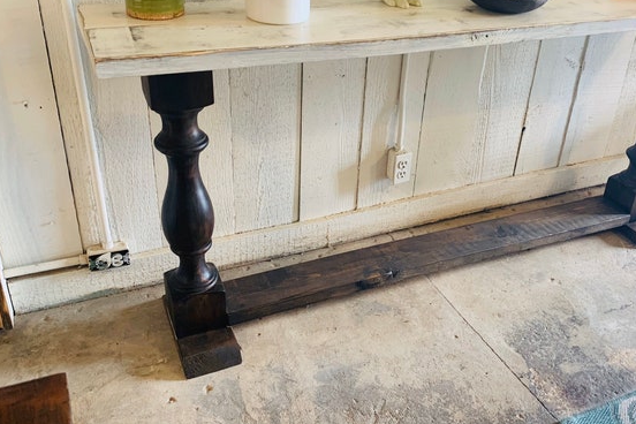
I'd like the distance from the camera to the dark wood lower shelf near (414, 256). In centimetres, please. That's 280 cm.
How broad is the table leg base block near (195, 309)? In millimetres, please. roughly 152 mm
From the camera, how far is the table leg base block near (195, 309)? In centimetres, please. Approximately 245 cm.
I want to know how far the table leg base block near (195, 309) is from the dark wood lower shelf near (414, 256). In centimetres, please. About 68 cm apart.
